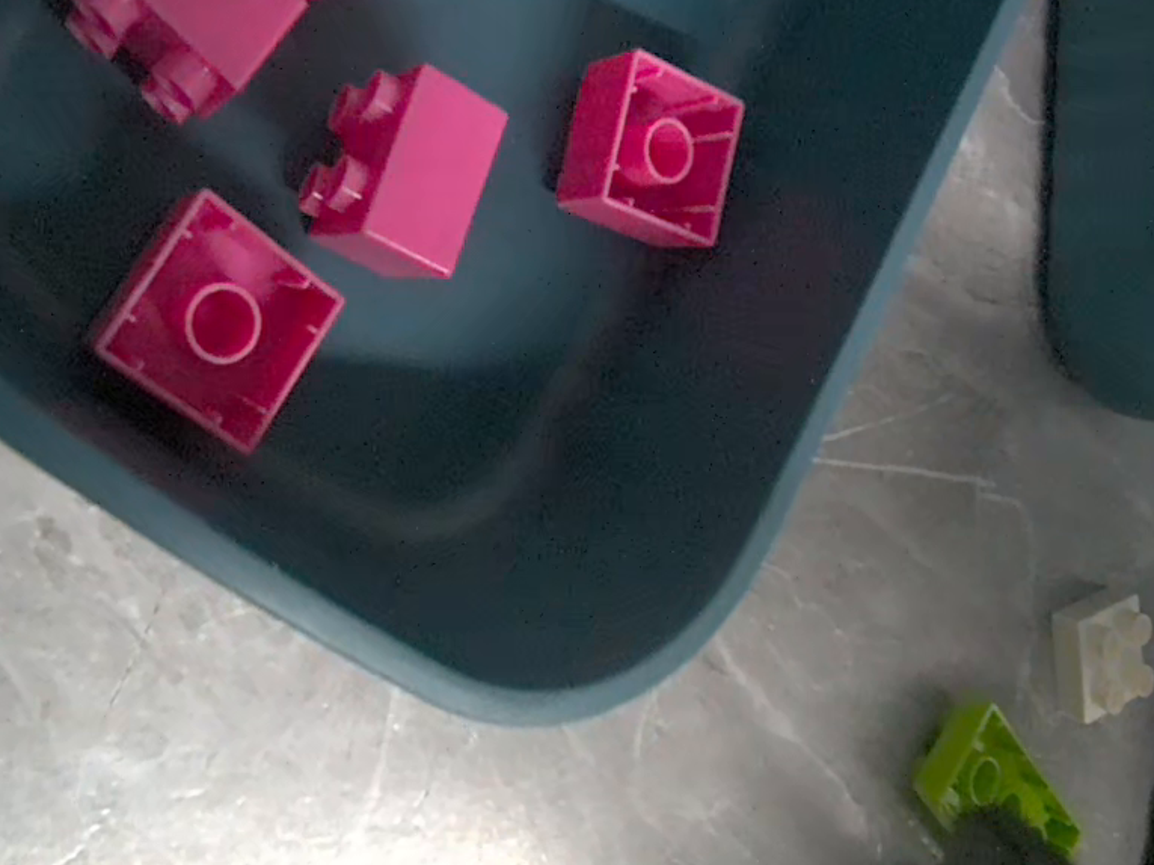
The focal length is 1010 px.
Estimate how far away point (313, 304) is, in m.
0.185
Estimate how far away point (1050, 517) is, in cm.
32.1
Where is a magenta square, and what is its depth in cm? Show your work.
Pixel: (219, 316)
Edges: (166, 402), (270, 238)
Apparent size = √((270 - 166)² + (402 - 238)²) = 194 px
Actual size ≈ 3.3 cm
Depth = focal length · actual size / apparent size = 1010 · 3.3 / 194 = 17.2 cm
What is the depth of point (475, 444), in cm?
22.2
